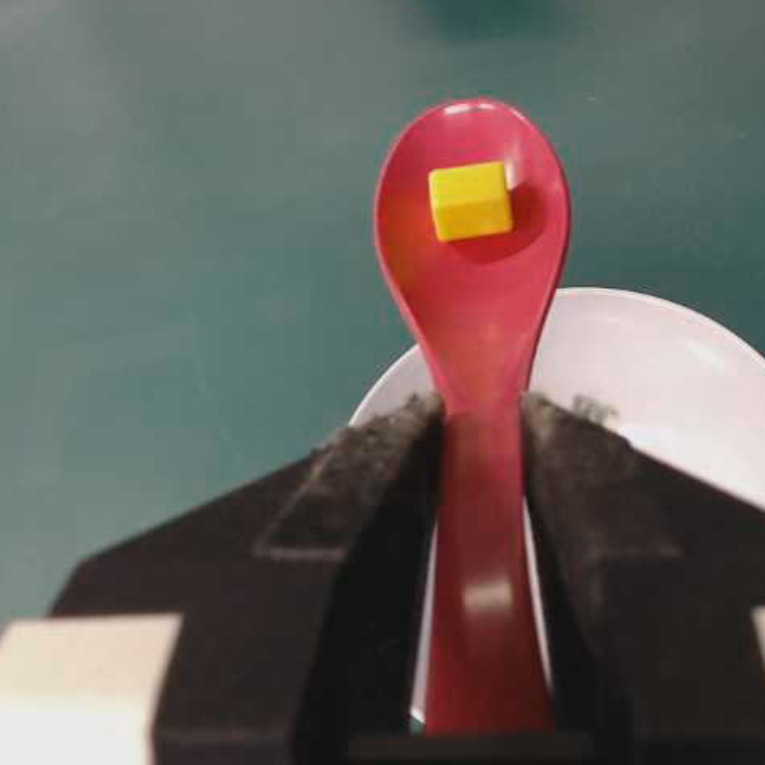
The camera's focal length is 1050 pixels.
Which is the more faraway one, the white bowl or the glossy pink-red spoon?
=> the white bowl
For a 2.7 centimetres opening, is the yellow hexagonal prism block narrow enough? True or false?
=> true
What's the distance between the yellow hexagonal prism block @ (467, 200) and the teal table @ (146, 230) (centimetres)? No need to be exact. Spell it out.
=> thirty-four centimetres
